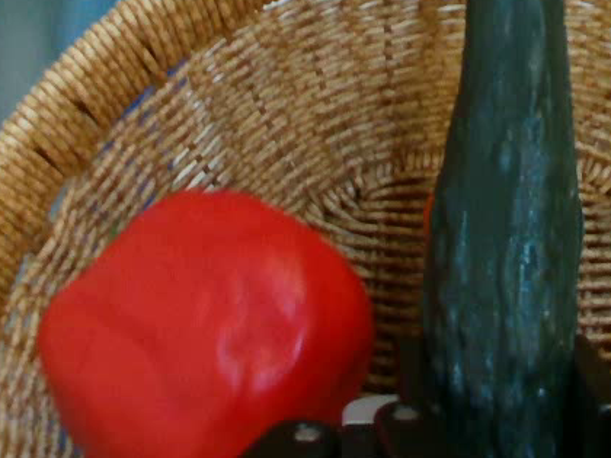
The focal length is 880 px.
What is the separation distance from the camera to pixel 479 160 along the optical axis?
16.3 cm

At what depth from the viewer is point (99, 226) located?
0.233 metres

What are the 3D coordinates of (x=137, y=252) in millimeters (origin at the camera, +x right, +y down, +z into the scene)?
(-37, 5, 196)

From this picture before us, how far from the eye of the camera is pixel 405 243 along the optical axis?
10.28 inches

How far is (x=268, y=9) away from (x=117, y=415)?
0.367 ft

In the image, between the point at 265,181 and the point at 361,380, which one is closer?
the point at 361,380

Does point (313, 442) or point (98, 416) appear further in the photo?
point (98, 416)

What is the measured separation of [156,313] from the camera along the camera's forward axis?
19.0 cm

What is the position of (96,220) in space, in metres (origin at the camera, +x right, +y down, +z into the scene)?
(-0.055, -0.002, 0.233)

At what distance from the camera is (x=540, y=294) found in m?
0.156

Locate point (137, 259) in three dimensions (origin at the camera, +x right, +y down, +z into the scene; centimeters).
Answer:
(-3.7, 0.7, 19.6)

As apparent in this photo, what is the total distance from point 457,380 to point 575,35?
0.424 ft

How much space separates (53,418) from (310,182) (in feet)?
0.323

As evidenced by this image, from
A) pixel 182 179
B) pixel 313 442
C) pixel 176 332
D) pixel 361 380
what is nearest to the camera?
pixel 313 442

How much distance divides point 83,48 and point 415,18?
92 millimetres

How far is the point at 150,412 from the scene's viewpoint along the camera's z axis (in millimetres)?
187

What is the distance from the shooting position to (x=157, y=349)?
0.189 m

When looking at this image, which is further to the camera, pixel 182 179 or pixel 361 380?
pixel 182 179

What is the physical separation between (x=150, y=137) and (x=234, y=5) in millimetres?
41

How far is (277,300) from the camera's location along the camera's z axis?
0.189m

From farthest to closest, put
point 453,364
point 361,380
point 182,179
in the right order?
point 182,179, point 361,380, point 453,364

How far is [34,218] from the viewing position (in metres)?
0.217
